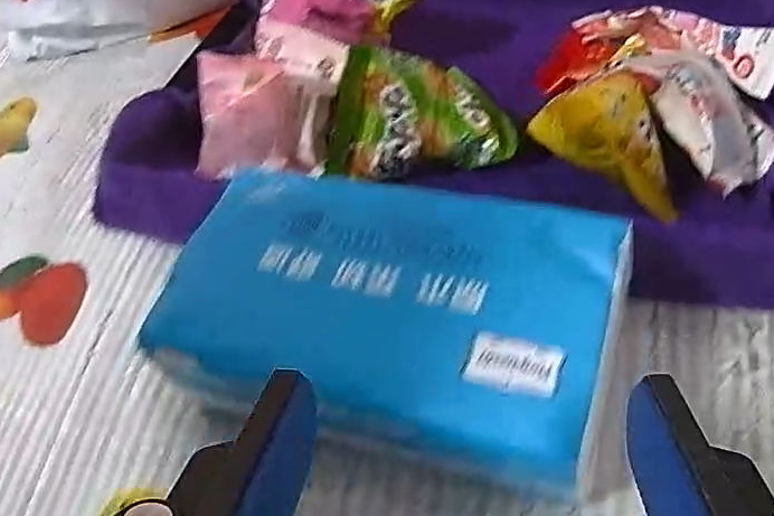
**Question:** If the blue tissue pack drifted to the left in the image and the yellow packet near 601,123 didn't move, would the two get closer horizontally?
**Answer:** no

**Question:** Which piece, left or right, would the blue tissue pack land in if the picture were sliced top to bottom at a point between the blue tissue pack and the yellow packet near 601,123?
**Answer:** left

